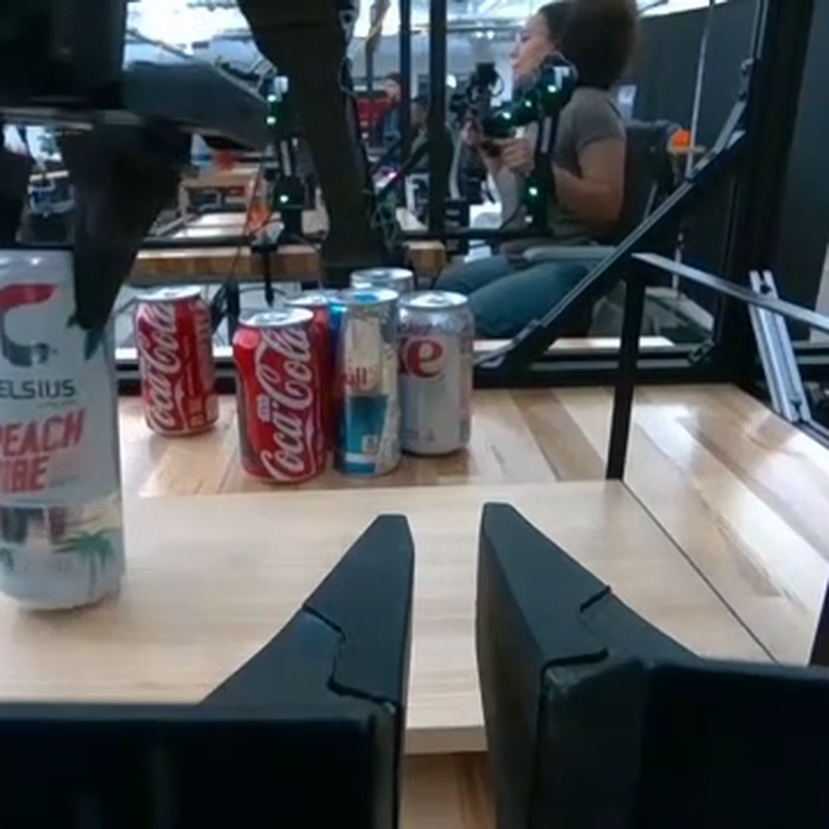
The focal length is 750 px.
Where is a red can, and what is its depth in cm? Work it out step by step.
Pixel: (173, 323)
Edges: (169, 287), (182, 434)
Span in pixels = sqrt((182 - 169)**2 + (434 - 287)**2) = 148 px
Actual span ~ 12.8 cm
Depth = focal length * actual span / span in pixels = 750 * 12.8 / 148 = 64.9 cm
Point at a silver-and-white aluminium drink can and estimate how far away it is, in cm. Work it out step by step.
Pixel: (51, 440)
Edges: (35, 249), (65, 607)
Span in pixels = sqrt((65 - 35)**2 + (607 - 249)**2) = 359 px
Actual span ~ 16.2 cm
Depth = focal length * actual span / span in pixels = 750 * 16.2 / 359 = 33.8 cm
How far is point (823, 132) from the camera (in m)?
2.19
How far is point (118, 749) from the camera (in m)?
0.04
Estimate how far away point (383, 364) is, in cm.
55.2
